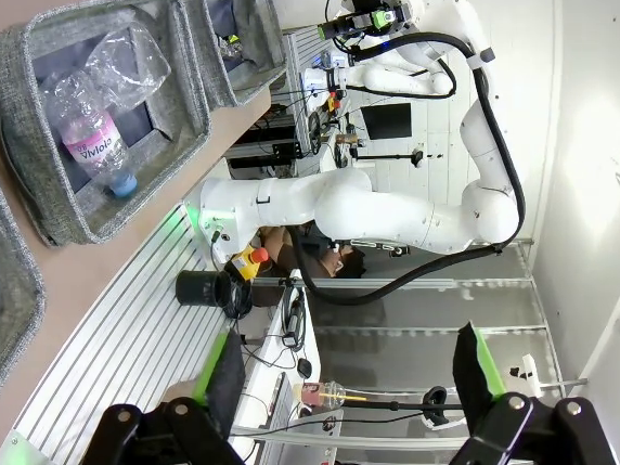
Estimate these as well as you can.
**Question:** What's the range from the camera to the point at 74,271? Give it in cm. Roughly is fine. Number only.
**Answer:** 38

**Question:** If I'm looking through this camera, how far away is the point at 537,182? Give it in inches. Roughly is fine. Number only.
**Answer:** 131

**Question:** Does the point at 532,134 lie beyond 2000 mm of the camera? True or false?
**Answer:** True

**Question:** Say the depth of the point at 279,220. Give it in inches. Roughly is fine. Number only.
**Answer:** 35

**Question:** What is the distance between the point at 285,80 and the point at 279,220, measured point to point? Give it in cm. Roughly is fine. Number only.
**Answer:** 124

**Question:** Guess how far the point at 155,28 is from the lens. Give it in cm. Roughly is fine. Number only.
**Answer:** 46

